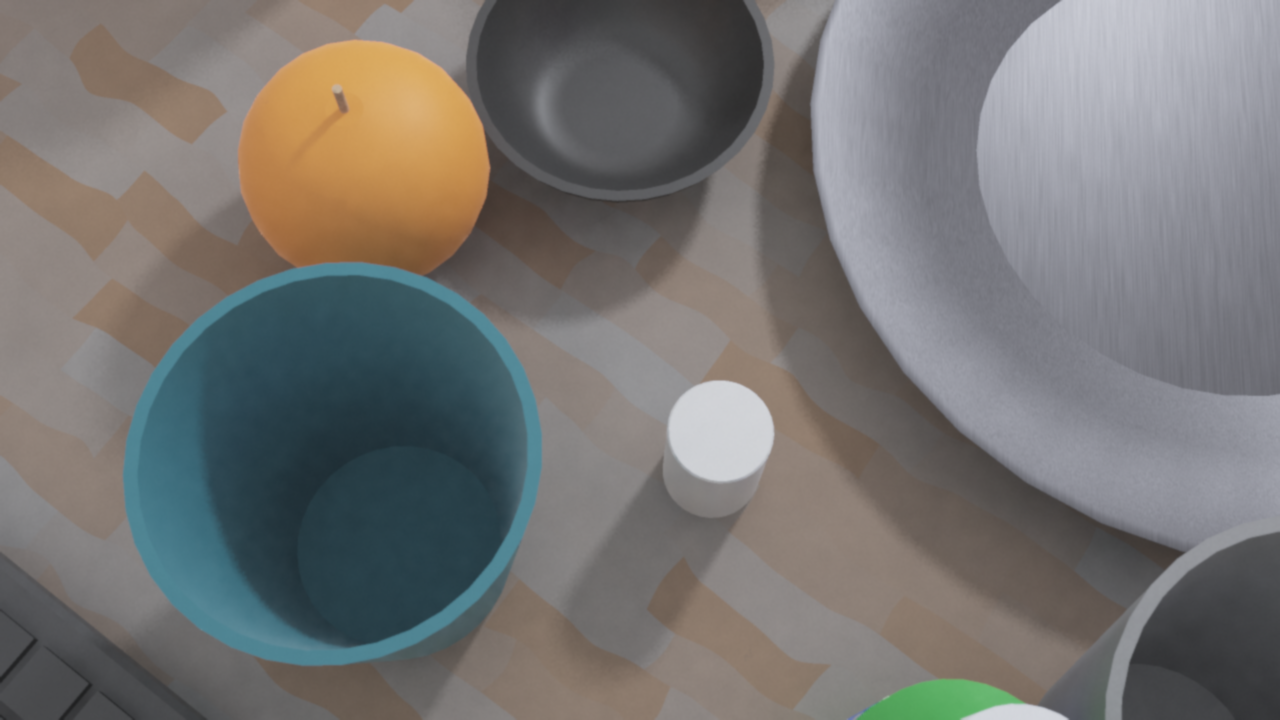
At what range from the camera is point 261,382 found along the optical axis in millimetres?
328

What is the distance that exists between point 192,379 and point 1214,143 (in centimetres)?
30.3

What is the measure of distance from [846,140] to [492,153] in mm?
106

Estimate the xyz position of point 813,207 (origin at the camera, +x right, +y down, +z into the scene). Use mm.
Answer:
(52, -45, 416)

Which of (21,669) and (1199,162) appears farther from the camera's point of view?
(1199,162)

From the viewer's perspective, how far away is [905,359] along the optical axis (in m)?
0.38

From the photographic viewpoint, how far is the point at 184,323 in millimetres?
401

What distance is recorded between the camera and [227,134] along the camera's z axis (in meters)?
0.42

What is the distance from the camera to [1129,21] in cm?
43.4

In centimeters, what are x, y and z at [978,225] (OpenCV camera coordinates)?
(9.9, -3.9, 40.9)

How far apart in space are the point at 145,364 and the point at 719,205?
17.2 centimetres

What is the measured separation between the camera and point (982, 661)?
1.221 feet

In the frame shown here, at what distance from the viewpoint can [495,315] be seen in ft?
1.32

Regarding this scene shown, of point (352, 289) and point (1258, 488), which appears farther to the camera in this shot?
point (1258, 488)

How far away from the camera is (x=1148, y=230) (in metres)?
0.41

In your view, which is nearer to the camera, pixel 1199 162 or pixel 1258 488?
pixel 1258 488

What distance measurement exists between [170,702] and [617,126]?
20.4 centimetres
